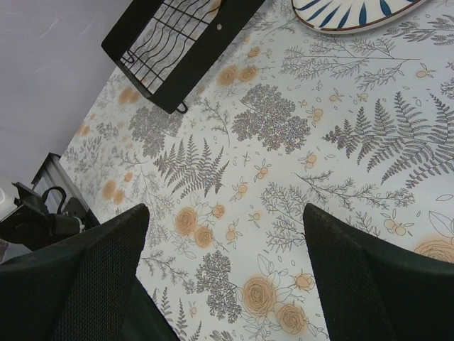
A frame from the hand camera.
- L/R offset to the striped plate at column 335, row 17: Right by 13.9 cm.
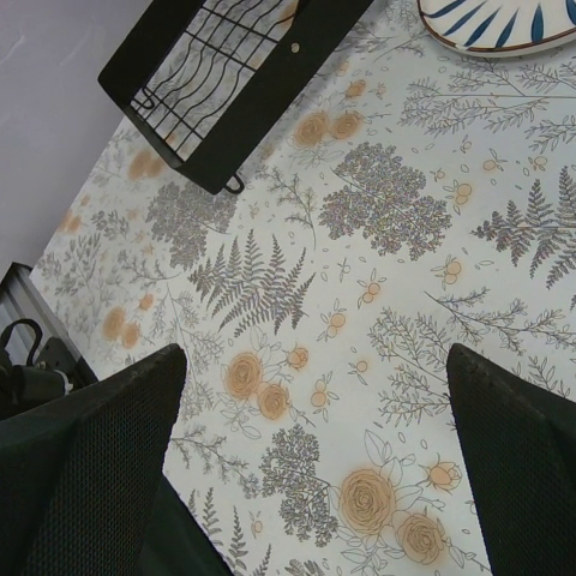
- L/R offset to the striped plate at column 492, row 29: Right by 13.3 cm.
